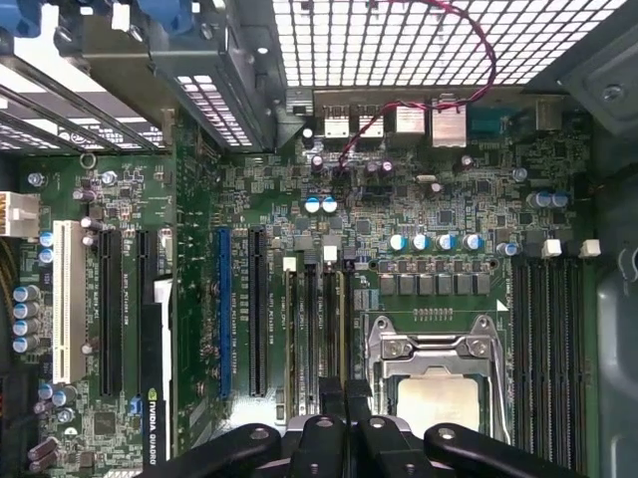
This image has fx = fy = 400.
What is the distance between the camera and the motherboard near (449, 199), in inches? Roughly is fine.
9 inches
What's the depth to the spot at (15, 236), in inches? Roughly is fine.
8 inches
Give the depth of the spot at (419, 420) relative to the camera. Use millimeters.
208 millimeters
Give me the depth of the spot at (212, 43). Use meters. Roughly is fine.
0.11 meters
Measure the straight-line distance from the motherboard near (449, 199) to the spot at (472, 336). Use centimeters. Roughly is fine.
8 centimeters
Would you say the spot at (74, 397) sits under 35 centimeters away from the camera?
yes
